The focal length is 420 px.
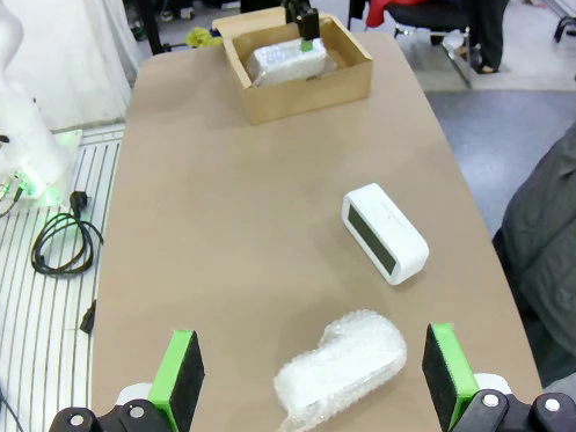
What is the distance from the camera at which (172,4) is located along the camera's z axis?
271.1 centimetres

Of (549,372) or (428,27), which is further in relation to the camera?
(428,27)

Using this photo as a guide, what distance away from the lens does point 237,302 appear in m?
0.563

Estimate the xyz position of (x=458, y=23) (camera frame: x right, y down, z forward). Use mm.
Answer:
(903, -1036, 1975)

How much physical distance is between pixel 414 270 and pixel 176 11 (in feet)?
9.218

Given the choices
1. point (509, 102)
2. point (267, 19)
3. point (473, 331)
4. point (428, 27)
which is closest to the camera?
point (473, 331)

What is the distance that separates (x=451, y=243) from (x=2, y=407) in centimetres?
82.9

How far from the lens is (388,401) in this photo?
1.548 ft

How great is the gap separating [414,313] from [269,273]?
206 millimetres

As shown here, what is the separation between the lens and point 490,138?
2.003 metres

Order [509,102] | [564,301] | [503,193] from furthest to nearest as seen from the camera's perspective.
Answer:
1. [509,102]
2. [503,193]
3. [564,301]

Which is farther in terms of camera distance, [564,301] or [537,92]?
[537,92]

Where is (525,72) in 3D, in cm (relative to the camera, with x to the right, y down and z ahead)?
(155.1, -95.2, 235.8)

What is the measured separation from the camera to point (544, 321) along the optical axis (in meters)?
0.632

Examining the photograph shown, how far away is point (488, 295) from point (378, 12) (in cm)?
195.2

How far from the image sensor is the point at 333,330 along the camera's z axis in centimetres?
45.6

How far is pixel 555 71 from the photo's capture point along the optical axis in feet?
7.848

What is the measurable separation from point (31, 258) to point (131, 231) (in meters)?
0.307

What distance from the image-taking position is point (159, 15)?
8.956ft

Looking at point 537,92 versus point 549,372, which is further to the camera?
point 537,92

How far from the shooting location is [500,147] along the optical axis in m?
1.960

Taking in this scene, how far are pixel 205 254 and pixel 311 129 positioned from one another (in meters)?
0.301

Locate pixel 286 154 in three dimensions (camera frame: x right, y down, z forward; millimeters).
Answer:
(-2, -104, 714)
